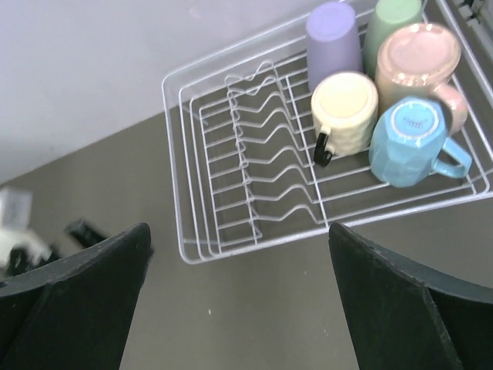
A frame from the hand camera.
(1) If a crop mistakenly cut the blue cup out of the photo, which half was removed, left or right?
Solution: right
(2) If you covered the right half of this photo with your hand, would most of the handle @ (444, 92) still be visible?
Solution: no
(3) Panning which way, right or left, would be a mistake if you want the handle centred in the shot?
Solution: left
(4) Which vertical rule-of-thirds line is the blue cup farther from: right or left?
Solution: left
